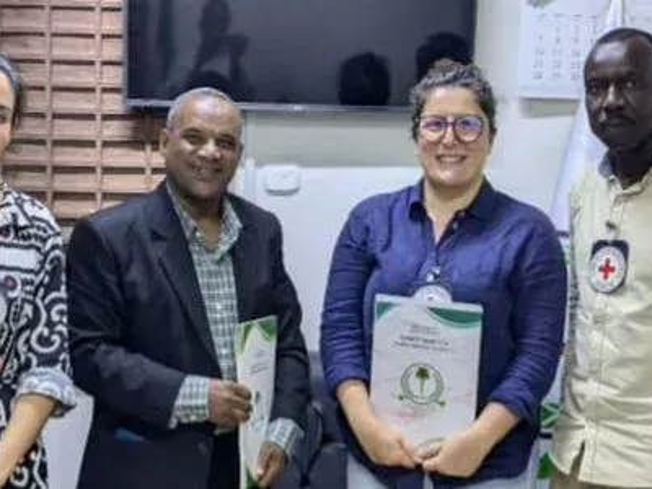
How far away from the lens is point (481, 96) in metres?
2.05

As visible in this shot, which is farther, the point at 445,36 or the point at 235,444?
the point at 445,36

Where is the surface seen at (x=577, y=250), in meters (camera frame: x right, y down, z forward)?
(0.53, 0.01, 2.17)

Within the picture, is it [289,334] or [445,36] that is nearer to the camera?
[289,334]

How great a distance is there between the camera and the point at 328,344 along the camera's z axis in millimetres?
2104

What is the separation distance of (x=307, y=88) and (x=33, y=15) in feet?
2.75

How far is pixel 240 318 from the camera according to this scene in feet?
7.07

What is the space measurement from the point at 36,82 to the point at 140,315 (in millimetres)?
1253

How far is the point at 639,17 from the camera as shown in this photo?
3.15 meters

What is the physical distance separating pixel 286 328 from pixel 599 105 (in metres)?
0.81

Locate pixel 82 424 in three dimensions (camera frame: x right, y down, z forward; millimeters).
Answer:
(-741, 548, 3137)

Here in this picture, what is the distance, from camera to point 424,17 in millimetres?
3118

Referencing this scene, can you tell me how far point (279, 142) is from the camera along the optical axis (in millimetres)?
3174

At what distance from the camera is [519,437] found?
2030 mm

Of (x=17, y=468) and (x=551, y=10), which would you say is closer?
(x=17, y=468)

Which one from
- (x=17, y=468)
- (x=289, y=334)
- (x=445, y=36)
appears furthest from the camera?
(x=445, y=36)

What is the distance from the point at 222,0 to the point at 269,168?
0.51 metres

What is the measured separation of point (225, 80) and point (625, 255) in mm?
1433

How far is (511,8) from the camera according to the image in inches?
125

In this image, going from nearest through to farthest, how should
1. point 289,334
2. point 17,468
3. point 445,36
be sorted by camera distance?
point 17,468, point 289,334, point 445,36

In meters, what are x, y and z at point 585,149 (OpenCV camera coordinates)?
(0.78, -0.29, 3.11)

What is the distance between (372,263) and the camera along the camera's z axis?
209 centimetres

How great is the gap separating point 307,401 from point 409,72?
1.24m
